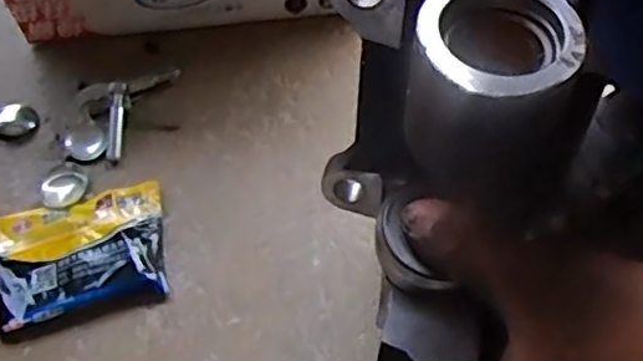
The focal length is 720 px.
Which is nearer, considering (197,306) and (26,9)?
(197,306)

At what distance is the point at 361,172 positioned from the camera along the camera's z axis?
0.991 ft

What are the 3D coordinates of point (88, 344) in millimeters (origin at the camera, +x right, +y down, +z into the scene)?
(-149, 105, 459)

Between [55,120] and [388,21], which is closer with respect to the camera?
[388,21]

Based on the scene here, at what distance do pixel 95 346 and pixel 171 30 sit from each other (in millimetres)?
258

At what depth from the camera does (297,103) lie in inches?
21.41

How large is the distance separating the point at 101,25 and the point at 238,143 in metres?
0.153

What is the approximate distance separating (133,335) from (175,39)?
0.243m

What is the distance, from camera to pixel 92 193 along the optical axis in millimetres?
513

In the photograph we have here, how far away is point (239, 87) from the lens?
551 millimetres

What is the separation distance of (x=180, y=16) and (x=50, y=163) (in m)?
0.152

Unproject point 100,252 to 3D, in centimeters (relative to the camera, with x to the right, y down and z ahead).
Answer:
(-14.6, 4.7, 47.3)

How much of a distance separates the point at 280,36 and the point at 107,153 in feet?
0.550

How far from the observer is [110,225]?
0.481m

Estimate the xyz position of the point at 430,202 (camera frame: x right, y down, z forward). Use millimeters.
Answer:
(40, 8, 263)

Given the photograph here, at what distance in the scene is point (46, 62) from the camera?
1.868 feet

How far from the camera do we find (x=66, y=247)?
0.477 metres

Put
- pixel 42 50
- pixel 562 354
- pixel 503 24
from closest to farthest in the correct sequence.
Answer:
1. pixel 503 24
2. pixel 562 354
3. pixel 42 50

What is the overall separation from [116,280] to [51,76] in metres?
0.191

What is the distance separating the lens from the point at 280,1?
1.873ft

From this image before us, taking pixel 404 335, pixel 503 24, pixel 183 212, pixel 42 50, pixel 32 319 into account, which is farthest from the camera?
pixel 42 50

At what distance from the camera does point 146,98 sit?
0.547m

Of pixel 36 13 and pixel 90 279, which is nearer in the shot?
pixel 90 279
